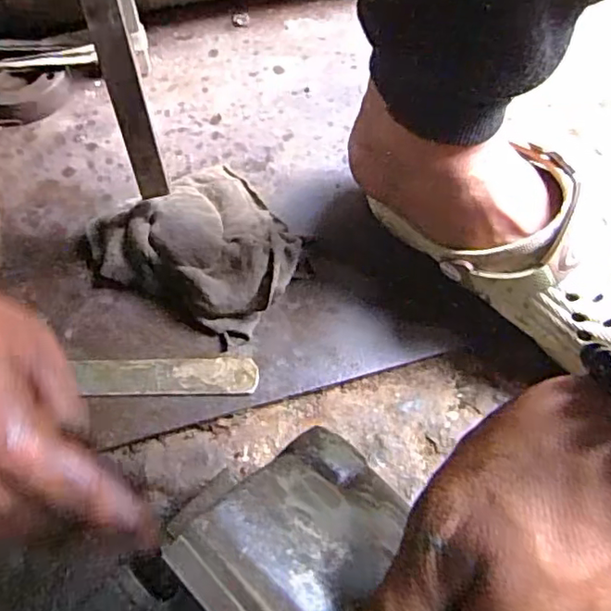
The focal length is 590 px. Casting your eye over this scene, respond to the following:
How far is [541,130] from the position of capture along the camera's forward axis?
515 mm

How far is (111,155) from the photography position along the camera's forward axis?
0.460m

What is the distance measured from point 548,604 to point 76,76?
0.522 meters

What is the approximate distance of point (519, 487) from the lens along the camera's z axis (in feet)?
0.426

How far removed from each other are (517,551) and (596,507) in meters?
0.019

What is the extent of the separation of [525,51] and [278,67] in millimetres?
301

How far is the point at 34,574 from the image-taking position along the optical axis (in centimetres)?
32.0

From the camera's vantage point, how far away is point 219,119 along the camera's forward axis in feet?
1.580

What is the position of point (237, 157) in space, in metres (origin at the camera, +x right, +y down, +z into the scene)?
(-0.053, -0.115, 0.461)

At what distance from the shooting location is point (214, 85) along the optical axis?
0.503 m

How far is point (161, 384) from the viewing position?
1.198 ft

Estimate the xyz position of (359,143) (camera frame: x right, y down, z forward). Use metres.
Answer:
(0.034, -0.103, 0.375)

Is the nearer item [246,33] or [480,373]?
[480,373]

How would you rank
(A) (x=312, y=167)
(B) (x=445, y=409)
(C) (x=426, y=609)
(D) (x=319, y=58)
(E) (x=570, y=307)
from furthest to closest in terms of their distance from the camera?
(D) (x=319, y=58) → (A) (x=312, y=167) → (B) (x=445, y=409) → (E) (x=570, y=307) → (C) (x=426, y=609)

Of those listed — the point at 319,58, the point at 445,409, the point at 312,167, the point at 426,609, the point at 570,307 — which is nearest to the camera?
the point at 426,609

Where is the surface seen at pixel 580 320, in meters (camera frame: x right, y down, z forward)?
(0.156, 0.009, 0.335)

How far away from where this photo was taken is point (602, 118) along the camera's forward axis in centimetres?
50.4

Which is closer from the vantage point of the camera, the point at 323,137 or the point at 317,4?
the point at 323,137

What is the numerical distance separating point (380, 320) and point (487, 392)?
0.265 feet

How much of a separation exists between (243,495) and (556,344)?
23.4 centimetres

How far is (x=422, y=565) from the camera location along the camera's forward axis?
138 millimetres

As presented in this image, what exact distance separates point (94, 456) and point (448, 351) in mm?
234

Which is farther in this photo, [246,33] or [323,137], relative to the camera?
[246,33]
